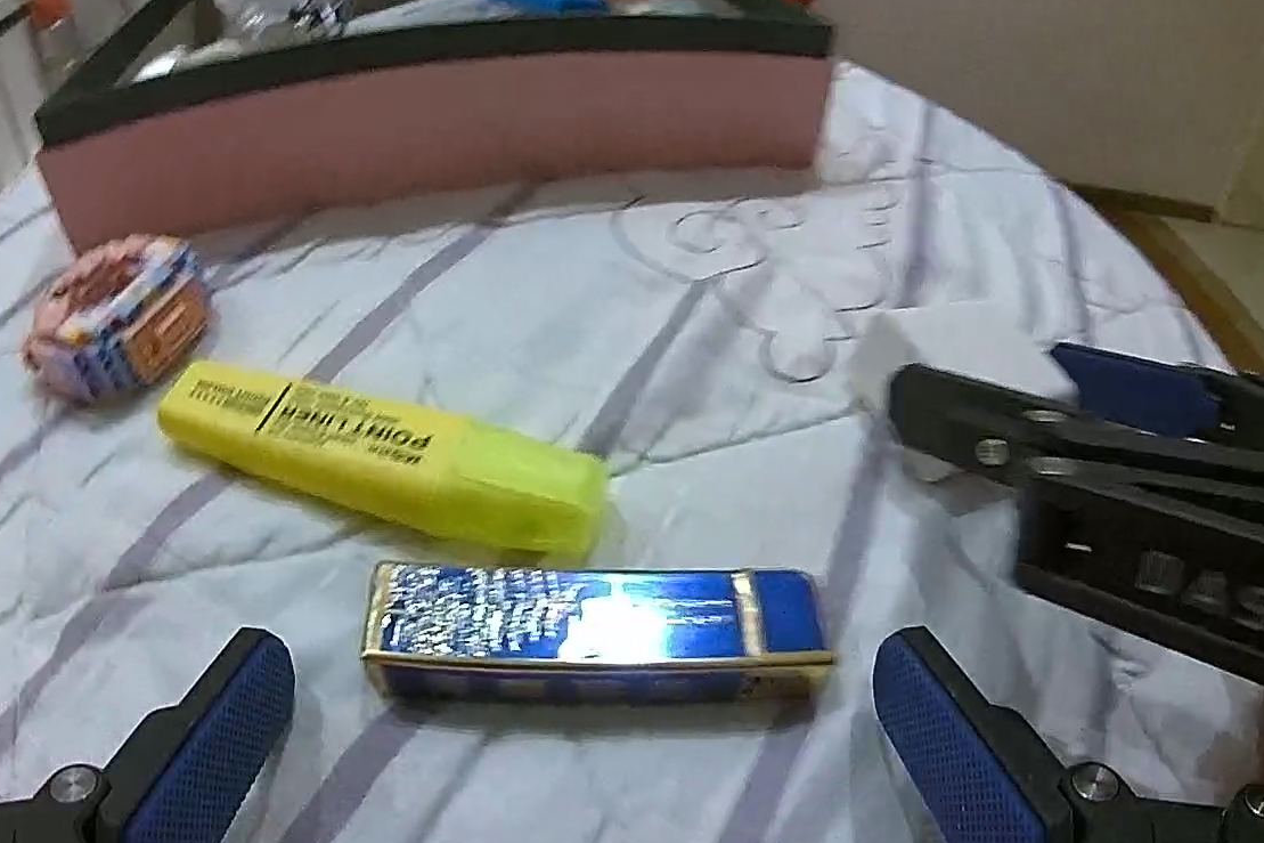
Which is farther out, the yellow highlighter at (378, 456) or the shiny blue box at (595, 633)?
yellow highlighter
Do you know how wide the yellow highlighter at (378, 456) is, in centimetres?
2.4
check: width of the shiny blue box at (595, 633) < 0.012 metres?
nope
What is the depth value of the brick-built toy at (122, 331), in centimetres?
14.6
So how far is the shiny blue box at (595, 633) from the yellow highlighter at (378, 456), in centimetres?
5.4
